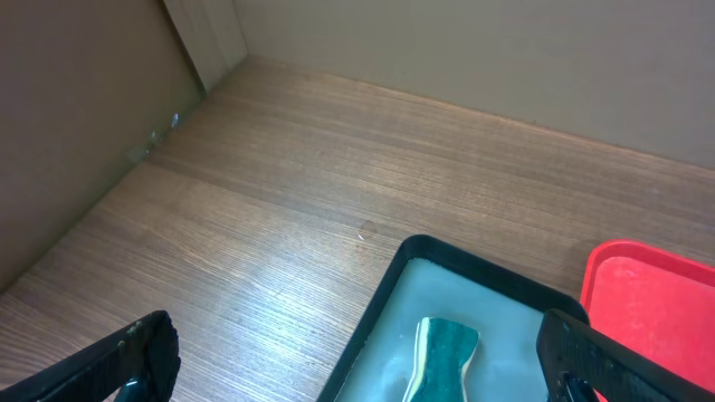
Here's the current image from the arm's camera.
1. The tray seen at (649,288), left or right of the fingertips, and how much, in meters? Roughly is fine.
Right 0.31m
